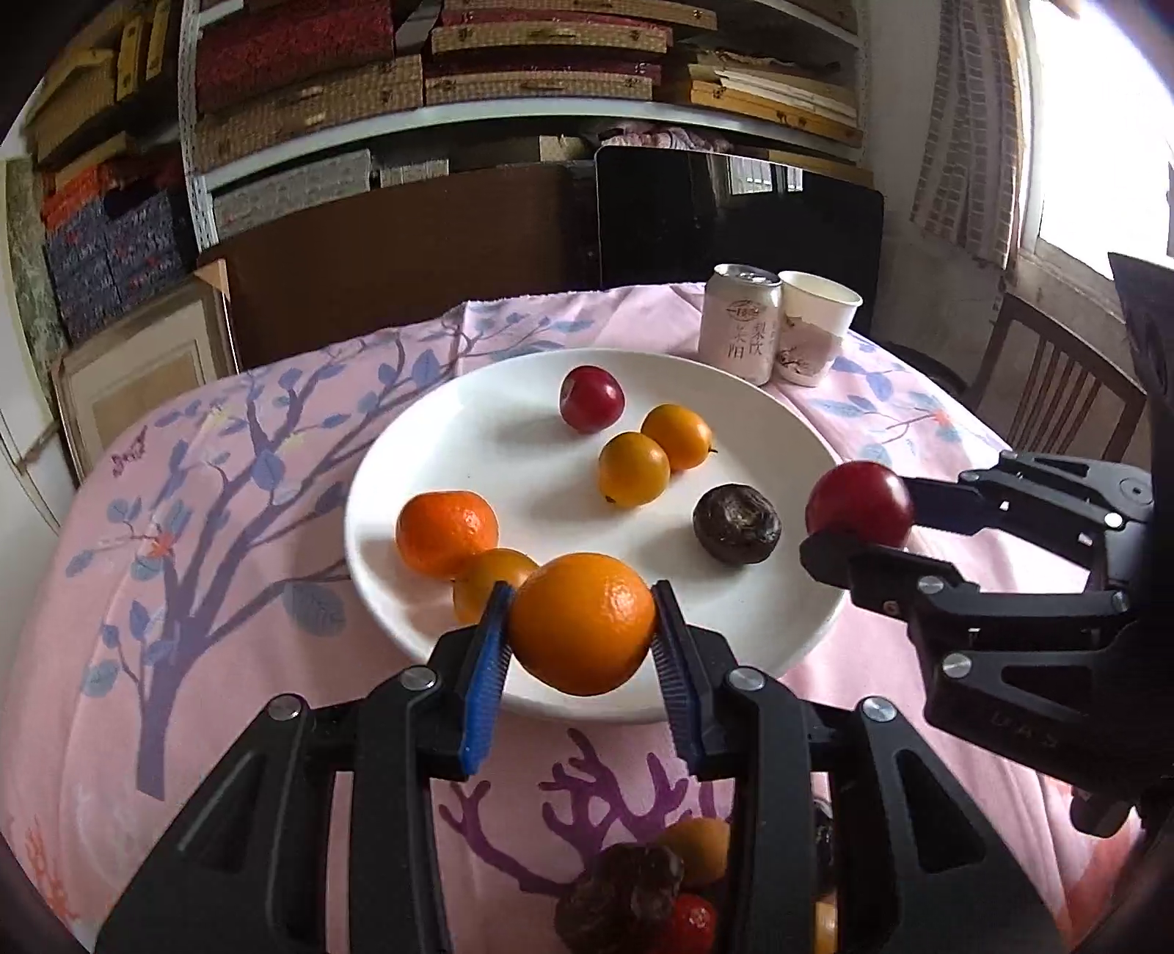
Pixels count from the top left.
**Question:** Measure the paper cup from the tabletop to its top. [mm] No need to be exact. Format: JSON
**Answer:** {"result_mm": 82}

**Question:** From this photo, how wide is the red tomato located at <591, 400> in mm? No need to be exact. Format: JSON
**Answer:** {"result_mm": 39}

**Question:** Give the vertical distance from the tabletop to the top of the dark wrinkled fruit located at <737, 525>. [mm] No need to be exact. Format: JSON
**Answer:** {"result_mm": 29}

